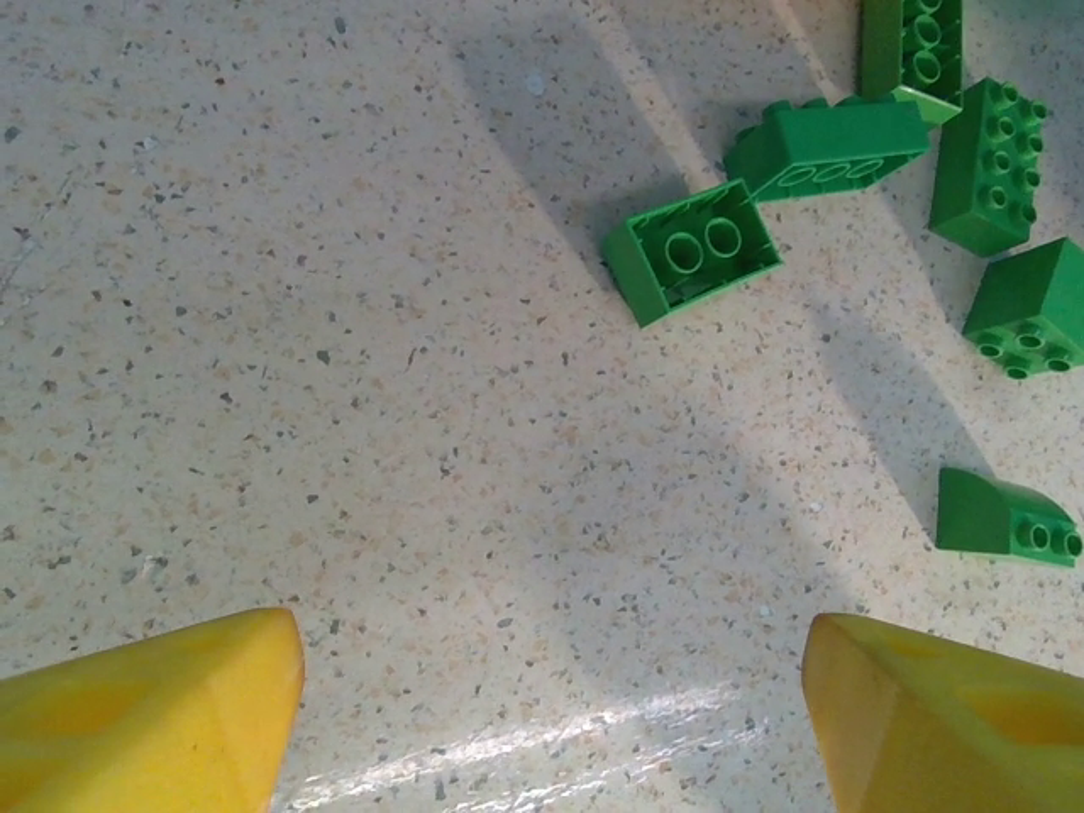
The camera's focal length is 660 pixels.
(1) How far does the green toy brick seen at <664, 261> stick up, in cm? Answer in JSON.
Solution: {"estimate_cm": 2.3}
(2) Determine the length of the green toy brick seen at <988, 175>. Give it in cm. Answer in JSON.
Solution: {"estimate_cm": 6.7}
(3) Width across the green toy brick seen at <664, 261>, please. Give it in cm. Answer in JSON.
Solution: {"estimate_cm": 3.1}
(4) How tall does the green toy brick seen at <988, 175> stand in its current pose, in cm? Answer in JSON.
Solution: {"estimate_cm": 2.4}
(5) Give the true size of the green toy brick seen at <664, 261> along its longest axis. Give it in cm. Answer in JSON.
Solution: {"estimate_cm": 5.2}
